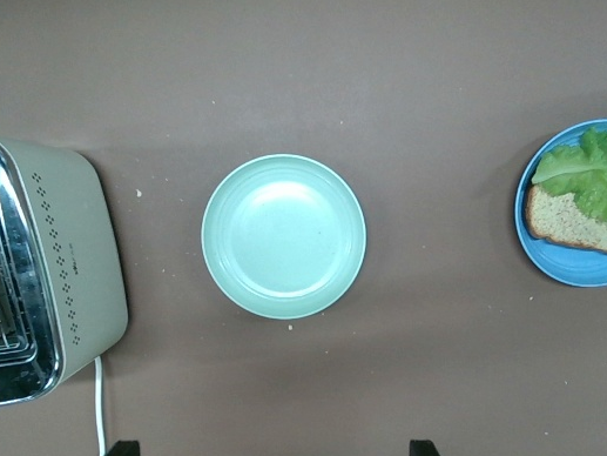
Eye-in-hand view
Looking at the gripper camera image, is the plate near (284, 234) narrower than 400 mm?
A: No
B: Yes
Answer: B
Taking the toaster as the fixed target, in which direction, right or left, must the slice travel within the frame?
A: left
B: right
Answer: A
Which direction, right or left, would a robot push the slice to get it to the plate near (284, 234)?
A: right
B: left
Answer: B
